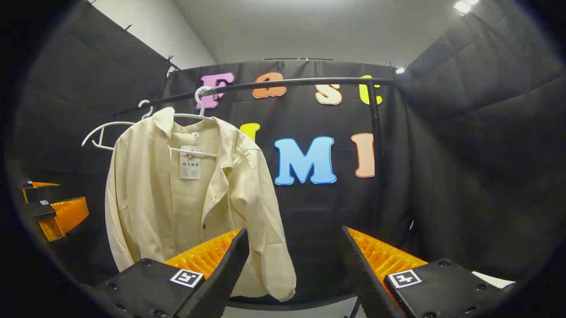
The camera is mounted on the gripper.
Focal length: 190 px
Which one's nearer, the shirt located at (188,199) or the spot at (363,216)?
The shirt located at (188,199) is closer.
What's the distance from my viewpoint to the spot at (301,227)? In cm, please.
It's roughly 98 centimeters from the lens.
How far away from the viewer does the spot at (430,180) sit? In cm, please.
It's 70 centimeters away.
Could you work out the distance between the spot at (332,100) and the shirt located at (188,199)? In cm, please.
The distance is about 102 centimeters.
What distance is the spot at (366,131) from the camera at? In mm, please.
That's 1036 millimeters.
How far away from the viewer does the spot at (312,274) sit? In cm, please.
That's 92 centimeters.
